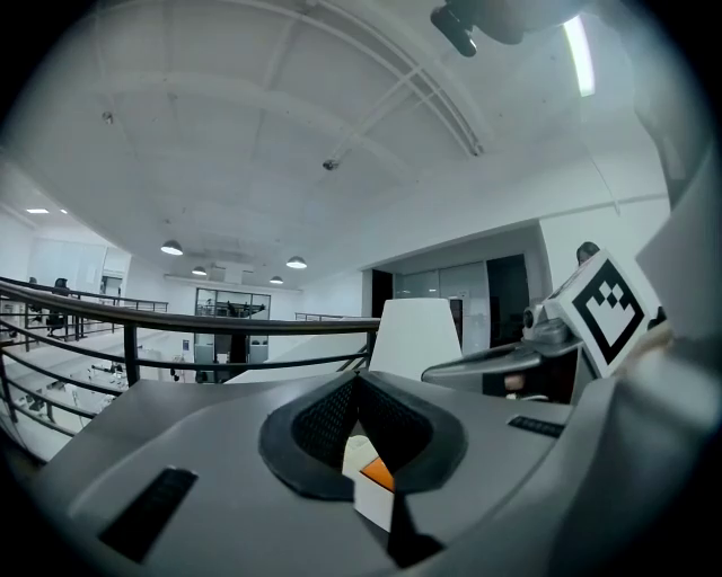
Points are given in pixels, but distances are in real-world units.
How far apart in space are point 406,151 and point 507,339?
4.573 m

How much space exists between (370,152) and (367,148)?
0.226 m

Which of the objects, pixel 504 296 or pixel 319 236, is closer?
pixel 504 296

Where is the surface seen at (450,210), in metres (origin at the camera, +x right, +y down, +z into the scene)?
(1.444, -1.236, 2.341)

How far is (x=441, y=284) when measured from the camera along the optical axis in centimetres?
448.2

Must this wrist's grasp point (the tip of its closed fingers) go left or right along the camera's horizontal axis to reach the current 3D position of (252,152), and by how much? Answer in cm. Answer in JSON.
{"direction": "left", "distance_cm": 185.7}

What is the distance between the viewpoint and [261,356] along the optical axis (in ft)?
24.219

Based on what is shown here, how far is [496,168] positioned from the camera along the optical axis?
171.8cm

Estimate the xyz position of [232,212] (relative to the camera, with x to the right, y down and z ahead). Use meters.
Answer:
(-3.263, -1.996, 3.631)

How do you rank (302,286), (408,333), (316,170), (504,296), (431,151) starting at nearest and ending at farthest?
(408,333) < (431,151) < (316,170) < (504,296) < (302,286)

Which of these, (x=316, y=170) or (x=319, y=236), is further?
(x=319, y=236)

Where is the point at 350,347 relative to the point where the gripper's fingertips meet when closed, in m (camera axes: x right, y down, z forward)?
(-0.145, 0.942, 2.669)

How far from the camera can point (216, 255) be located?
5113 millimetres

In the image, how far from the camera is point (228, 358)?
6243 millimetres

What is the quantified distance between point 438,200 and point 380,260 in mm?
1603

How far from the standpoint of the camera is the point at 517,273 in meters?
3.154

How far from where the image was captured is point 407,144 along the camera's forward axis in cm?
219.6

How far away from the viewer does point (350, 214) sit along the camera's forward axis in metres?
4.208

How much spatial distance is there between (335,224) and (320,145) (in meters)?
2.406

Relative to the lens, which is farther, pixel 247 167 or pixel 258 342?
pixel 258 342

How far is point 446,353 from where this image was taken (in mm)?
296

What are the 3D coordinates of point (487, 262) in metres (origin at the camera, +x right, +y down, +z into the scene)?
(3.250, -0.675, 3.655)

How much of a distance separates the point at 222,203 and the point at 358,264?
146.23 inches

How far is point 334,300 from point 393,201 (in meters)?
3.370

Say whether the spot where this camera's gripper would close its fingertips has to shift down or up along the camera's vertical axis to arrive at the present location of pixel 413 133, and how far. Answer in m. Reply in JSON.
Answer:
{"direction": "up", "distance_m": 2.408}

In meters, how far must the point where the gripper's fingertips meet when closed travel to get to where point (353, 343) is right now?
2.885

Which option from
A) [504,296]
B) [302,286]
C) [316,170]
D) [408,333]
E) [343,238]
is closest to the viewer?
[408,333]
